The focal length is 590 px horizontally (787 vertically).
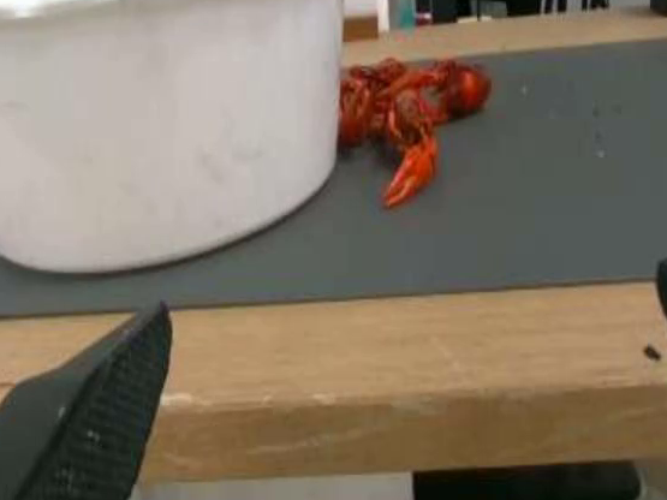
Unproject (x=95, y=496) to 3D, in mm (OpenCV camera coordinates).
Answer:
(-35, 28, 88)

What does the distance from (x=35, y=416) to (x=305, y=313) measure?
136mm

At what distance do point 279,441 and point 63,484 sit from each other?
10.4 cm

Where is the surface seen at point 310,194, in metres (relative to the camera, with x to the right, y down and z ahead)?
(-0.011, -0.021, 0.295)

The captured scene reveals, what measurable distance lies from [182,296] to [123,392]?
0.458ft

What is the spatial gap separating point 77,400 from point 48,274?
0.200 m

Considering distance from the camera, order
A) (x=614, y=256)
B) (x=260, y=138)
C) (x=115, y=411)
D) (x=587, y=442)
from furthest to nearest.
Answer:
(x=260, y=138) > (x=614, y=256) > (x=587, y=442) > (x=115, y=411)

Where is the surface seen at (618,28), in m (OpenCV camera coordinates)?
(0.310, -0.181, 0.618)

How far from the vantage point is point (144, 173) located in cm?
23.7

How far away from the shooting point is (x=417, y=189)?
0.955 feet

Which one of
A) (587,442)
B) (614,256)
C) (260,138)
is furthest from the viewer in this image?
(260,138)

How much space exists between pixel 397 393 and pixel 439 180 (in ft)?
0.482

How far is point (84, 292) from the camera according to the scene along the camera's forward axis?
0.812ft

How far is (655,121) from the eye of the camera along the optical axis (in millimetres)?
343

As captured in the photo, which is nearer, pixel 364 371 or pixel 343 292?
pixel 364 371

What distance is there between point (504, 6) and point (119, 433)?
265.5 centimetres

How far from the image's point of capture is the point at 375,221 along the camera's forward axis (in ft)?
0.889

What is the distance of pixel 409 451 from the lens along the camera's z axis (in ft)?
0.576

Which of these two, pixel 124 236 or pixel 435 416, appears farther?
pixel 124 236

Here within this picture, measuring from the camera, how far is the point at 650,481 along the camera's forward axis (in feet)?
3.843

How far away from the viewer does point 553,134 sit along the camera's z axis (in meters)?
0.344

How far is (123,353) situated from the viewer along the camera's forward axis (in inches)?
3.87

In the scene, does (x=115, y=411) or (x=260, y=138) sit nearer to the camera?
(x=115, y=411)
